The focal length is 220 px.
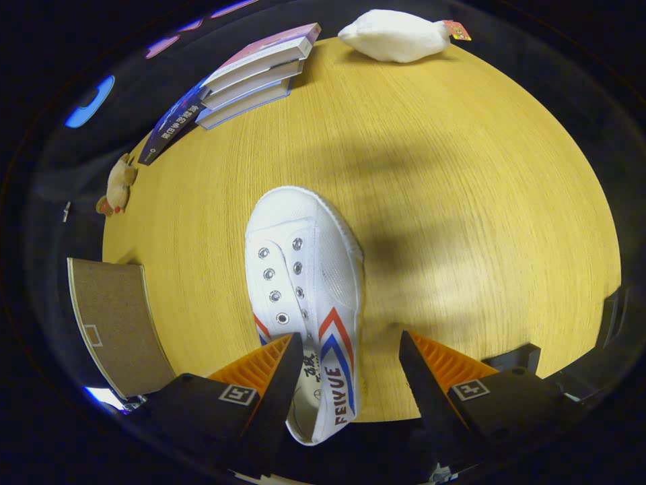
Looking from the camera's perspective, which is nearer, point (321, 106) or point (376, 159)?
point (376, 159)

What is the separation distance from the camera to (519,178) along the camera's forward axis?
5.26 inches

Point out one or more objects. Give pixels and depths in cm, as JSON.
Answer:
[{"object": "white canvas shoe", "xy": [305, 283], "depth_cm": 14.2}, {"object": "wooden table", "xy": [466, 202], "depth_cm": 15.3}]

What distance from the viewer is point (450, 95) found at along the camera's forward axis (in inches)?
6.53

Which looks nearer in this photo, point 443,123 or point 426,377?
point 426,377

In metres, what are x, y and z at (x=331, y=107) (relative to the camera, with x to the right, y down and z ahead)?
(0.004, -0.186, 0.218)

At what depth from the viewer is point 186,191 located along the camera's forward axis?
0.28 meters

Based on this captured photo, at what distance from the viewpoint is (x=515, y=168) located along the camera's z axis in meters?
0.14

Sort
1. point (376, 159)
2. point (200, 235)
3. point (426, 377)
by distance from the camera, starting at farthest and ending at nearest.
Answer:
point (200, 235)
point (376, 159)
point (426, 377)

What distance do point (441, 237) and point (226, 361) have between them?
0.926 feet

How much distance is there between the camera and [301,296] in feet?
0.47

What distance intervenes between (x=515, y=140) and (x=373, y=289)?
0.748 ft

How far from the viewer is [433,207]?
0.535 ft

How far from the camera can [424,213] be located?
0.17 meters

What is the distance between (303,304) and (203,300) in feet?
0.56

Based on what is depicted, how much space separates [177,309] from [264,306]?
209mm

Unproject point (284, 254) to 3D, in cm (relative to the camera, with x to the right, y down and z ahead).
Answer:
(-2.7, 1.0, 15.2)

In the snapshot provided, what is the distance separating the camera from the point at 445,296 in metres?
0.15
